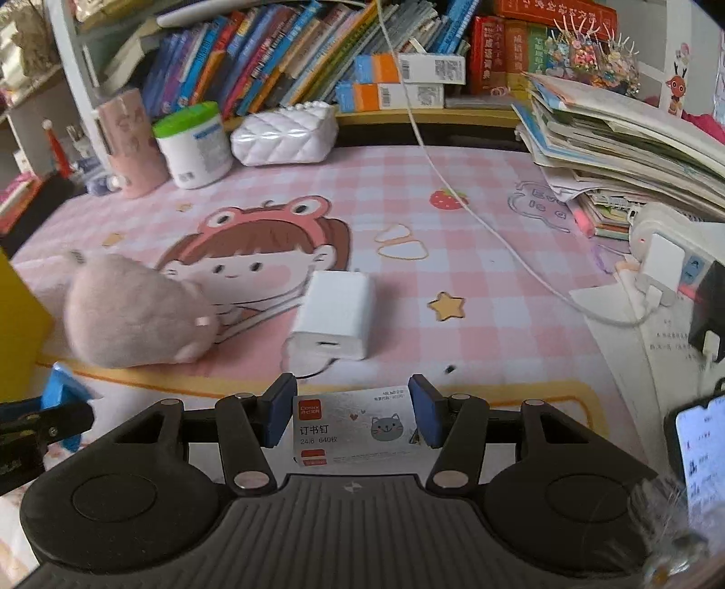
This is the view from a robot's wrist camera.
Estimate the true distance between point (95, 182) and point (514, 427). I need it in centimetres. approx. 68.7 centimetres
Estimate the true distance between point (503, 549) and point (429, 298). I need it in centimetres. approx. 20.1 centimetres
Estimate the true distance between point (426, 497) and point (176, 246). I need it in centimetres. approx. 34.0 centimetres
whether point (429, 298) is farther from the viewer than point (176, 246)
Answer yes or no. no
Estimate the camera's range to point (514, 427). I need it in centimetres. approx. 8.0 centimetres
